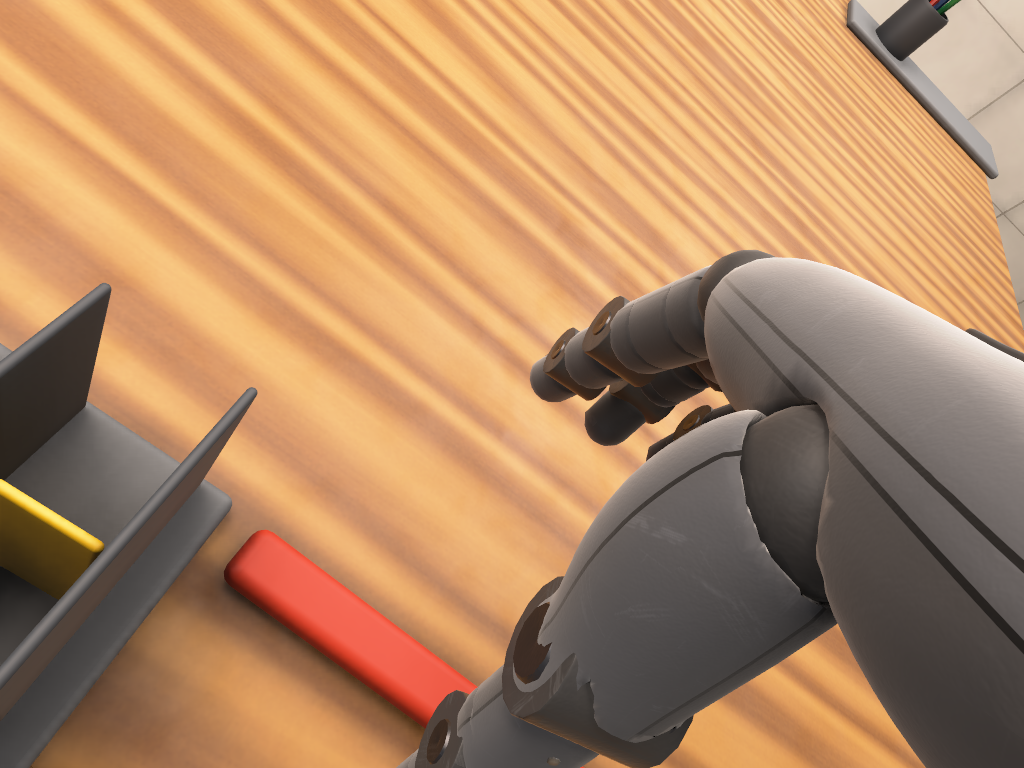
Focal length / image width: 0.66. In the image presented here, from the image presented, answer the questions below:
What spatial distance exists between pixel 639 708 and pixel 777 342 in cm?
5.4

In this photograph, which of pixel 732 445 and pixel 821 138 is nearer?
pixel 732 445

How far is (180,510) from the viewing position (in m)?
0.235

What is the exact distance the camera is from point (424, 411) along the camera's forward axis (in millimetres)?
319

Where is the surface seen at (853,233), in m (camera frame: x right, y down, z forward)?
(0.357, -0.157, 0.720)

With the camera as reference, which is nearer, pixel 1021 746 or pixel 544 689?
pixel 1021 746

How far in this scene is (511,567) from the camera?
0.306 metres

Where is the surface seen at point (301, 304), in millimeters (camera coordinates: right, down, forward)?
(-94, -36, 308)

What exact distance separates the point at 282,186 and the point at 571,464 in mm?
198

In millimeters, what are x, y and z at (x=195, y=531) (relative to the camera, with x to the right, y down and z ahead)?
(-108, 50, 234)

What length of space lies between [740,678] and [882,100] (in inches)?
46.23

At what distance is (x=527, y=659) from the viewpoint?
10.6 centimetres

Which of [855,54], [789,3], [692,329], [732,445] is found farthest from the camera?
[855,54]

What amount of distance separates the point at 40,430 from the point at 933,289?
851mm

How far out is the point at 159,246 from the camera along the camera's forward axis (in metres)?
0.283

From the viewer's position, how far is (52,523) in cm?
15.7

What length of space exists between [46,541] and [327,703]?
0.114m

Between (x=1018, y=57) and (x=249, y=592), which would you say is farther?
(x=1018, y=57)

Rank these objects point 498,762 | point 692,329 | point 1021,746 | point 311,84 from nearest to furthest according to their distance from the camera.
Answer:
point 1021,746 < point 498,762 < point 692,329 < point 311,84

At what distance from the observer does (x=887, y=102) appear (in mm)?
1044

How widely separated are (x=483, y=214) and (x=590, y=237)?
85mm

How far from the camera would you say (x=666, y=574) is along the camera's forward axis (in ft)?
0.284

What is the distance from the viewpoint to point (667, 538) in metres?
0.087
